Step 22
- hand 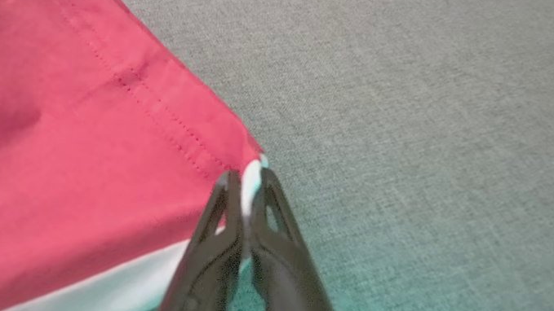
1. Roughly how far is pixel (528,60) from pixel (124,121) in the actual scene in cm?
18.6
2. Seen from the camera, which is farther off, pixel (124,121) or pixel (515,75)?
pixel (515,75)
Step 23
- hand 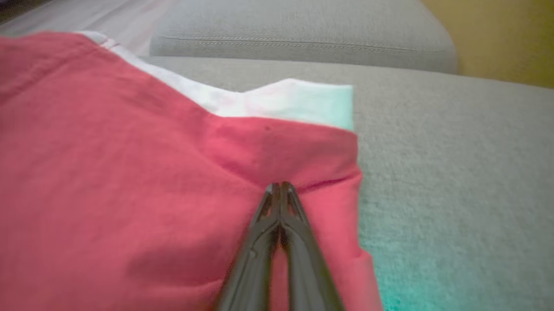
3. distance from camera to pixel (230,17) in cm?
34.5
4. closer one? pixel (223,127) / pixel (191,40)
pixel (223,127)
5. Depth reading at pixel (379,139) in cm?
13.4
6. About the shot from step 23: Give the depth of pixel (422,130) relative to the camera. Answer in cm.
14.1
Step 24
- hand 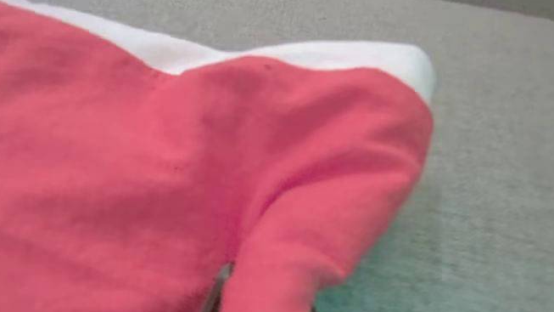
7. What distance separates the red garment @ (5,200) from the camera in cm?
10.9
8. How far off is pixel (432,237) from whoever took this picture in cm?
12.9
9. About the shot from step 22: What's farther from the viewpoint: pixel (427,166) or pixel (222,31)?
pixel (222,31)
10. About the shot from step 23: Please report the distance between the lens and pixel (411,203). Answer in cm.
10.6
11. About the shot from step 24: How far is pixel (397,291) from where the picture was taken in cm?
11.5
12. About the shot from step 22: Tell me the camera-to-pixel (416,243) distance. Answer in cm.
13.1
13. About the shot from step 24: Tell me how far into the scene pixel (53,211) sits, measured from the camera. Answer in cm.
10.8
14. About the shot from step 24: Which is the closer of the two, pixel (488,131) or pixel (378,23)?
pixel (488,131)
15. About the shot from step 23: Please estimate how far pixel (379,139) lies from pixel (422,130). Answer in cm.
3.4
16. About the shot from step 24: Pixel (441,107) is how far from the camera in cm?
17.0
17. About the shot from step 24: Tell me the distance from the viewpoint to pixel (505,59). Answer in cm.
20.0
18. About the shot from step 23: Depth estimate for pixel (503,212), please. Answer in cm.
10.4
